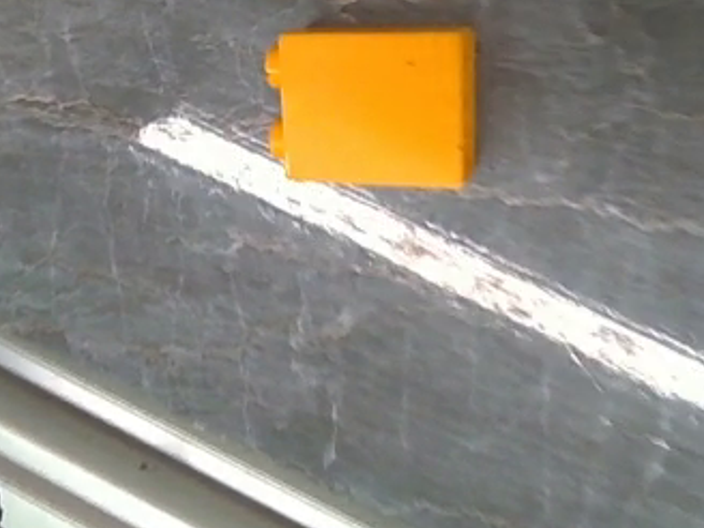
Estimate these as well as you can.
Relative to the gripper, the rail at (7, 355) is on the left.
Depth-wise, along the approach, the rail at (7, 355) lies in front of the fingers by 4.5 inches.
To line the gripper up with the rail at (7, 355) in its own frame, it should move 4.0 inches to the left and 3.0 inches down.
